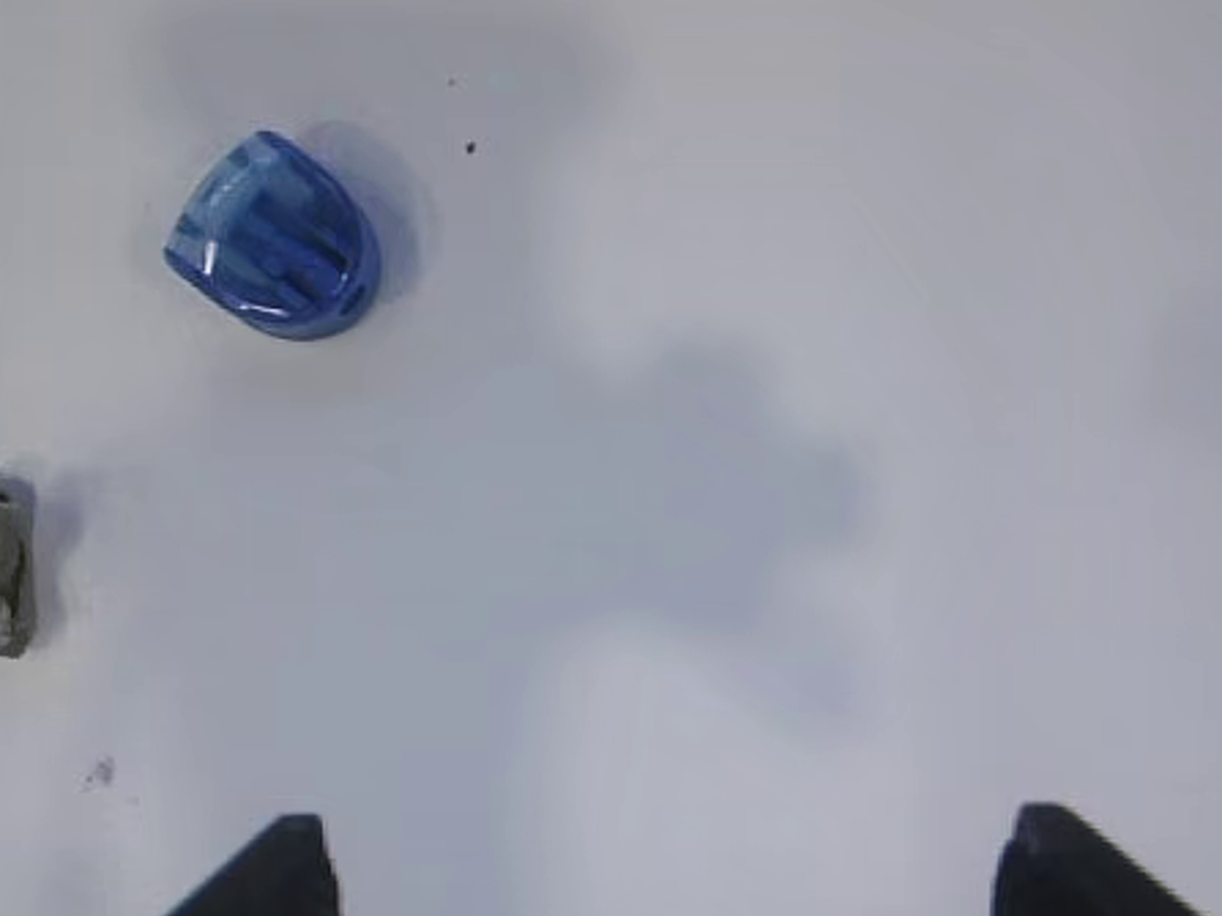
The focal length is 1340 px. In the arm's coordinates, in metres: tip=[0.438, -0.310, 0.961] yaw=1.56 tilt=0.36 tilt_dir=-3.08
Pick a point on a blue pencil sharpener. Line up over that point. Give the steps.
Blue pencil sharpener: at (272, 236)
Spot straight below the gripper: (666, 632)
Offset right in the picture ~ -0.081 m
Offset up in the picture ~ 0.085 m
Picture right, in the arm's axes = (cos(yaw), sin(yaw)) = (cos(1.56), sin(1.56)) = (0.011, 1.000)
Picture up, in the arm's axes = (-sin(yaw), cos(yaw)) = (-1.000, 0.011)
Move = offset right * picture right + offset up * picture up = -0.081 * (0.011, 1.000) + 0.085 * (-1.000, 0.011) = (-0.086, -0.080) m
Target = tip + move = (0.438, -0.310) + (-0.086, -0.080) = (0.352, -0.390) m
Length of the move = sqrt((-0.086)**2 + (-0.080)**2) = 0.117 m
Lined up to begin with (within 0.02 m)? 0.117 >= 0.02, so no
